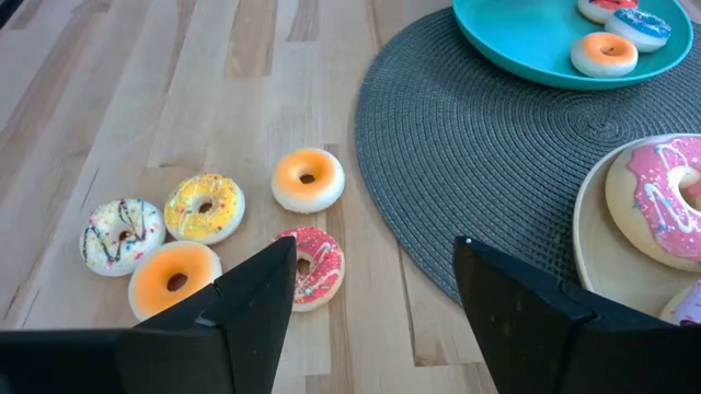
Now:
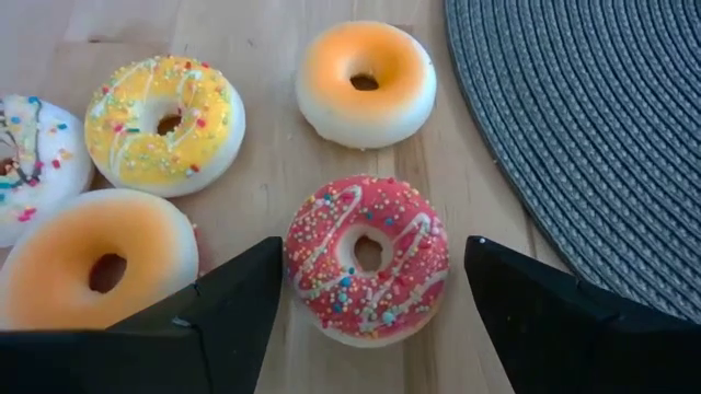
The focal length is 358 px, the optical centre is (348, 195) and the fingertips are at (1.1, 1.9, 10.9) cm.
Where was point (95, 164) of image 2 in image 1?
[168, 230]
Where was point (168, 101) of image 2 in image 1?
[205, 196]
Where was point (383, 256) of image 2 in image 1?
[308, 265]
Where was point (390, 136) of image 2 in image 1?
[320, 205]
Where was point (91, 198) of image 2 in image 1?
[169, 246]
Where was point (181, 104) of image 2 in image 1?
[212, 197]
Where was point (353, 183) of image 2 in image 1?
[292, 230]
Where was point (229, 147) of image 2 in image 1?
[237, 216]
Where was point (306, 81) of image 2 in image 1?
[275, 180]
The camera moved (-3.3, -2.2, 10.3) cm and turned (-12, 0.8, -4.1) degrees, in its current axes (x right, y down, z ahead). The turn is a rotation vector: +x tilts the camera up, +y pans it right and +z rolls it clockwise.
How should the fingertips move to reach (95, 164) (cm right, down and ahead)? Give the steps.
In image 1: (168, 230)
Lens distortion: small
With the camera's turn undone = (168, 230) rotated by (12, -0.8, 4.1) degrees = (161, 141)
Shift in x = 161 - 95 = 66 px
Pixels from centre = 161 - 348 = -187 px
Depth = (focal length · move right - pixels from centre · move ahead) / shift = (358 · (-3.3) - (-187) · 10.3) / 66 = (-1181.4 - (-1926.1)) / 66 = 744.7 / 66 = 11.3 cm
Right of the camera = (x - centre x) · depth / focal length = (95 - 348) · 11.3 / 358 = -8.0 cm
Down from the camera = (y - centre y) · depth / focal length = (164 - 195) · 11.3 / 358 = -1.0 cm
From the fingertips = (right, down, depth) - fingertips = (-8.0, -1.0, 11.3) - (1.1, 1.9, 10.9) = (-9.1, -2.9, 0.4) cm
Between the fingers? no
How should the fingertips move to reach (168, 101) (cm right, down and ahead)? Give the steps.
In image 1: (205, 196)
Lens distortion: small
With the camera's turn undone = (205, 196) rotated by (12, -0.8, 4.1) degrees = (199, 109)
Shift in x = 199 - 168 = 31 px
Pixels from centre = 199 - 348 = -149 px
Depth = (focal length · move right - pixels from centre · move ahead) / shift = (358 · (-3.3) - (-149) · 10.3) / 31 = (-1181.4 - (-1534.7)) / 31 = 353.3 / 31 = 11.4 cm
Right of the camera = (x - centre x) · depth / focal length = (168 - 348) · 11.4 / 358 = -5.7 cm
Down from the camera = (y - centre y) · depth / focal length = (101 - 195) · 11.4 / 358 = -3.0 cm
From the fingertips = (right, down, depth) - fingertips = (-5.7, -3.0, 11.4) - (1.1, 1.9, 10.9) = (-6.8, -4.9, 0.5) cm
Between the fingers? no
